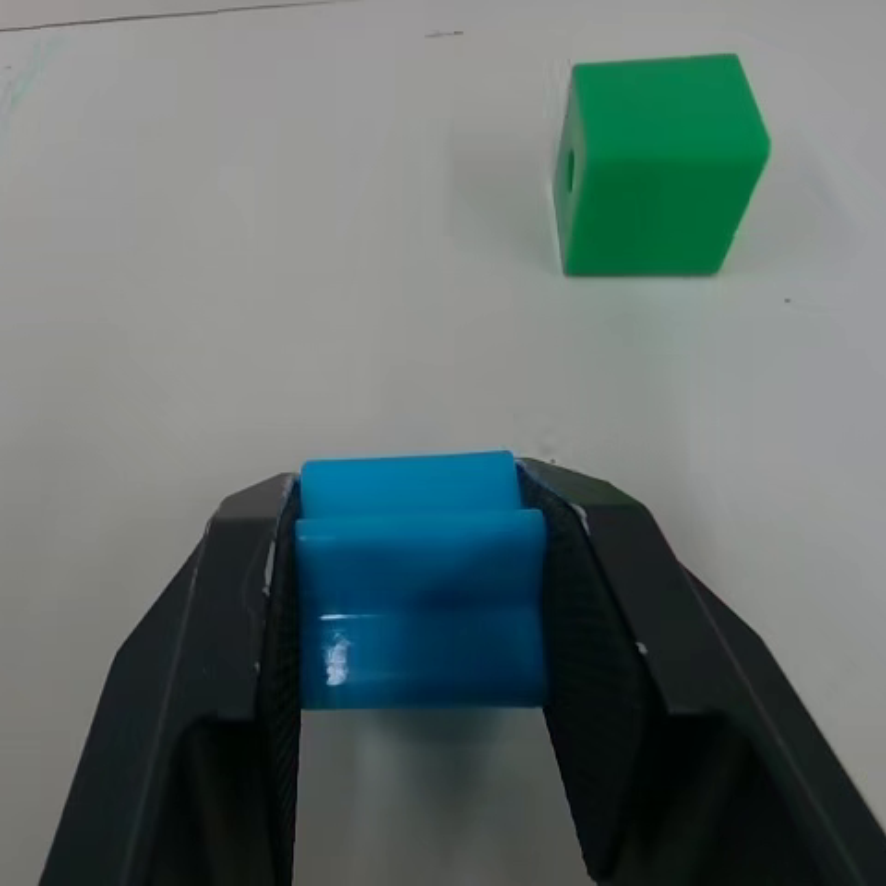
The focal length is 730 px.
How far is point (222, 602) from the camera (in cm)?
6.6
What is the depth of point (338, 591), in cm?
8.1
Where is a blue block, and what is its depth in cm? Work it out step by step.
Location: (423, 582)
Edges: (422, 458), (422, 706)
Apparent size = 706 - 458 = 248 px
Physical size ≈ 2.8 cm
Distance from the camera = focal length × physical size / apparent size = 730 × 2.8 / 248 = 8.2 cm
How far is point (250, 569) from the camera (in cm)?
6.9
